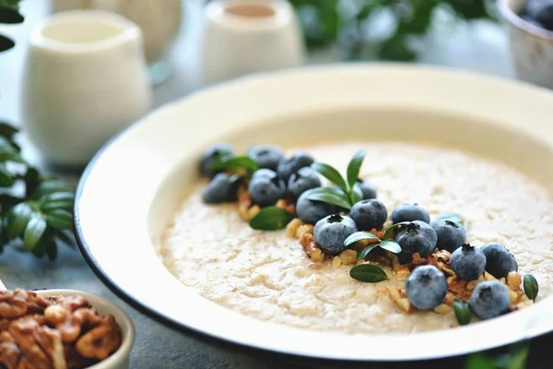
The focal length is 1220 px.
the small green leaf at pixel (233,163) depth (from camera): 0.520m.
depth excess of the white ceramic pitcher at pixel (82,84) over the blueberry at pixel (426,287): 0.128m.
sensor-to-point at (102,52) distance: 0.562m.
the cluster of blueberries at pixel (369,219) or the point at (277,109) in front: The cluster of blueberries at pixel (369,219).
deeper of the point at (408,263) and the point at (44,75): The point at (44,75).
